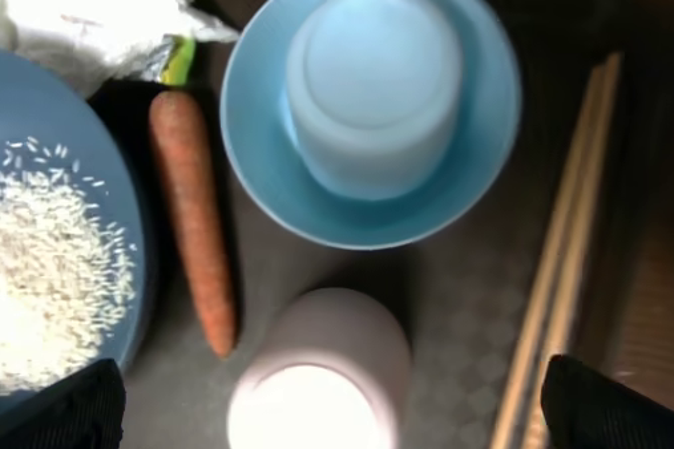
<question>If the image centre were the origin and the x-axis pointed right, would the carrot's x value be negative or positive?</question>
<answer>negative</answer>
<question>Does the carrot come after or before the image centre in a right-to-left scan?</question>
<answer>after</answer>
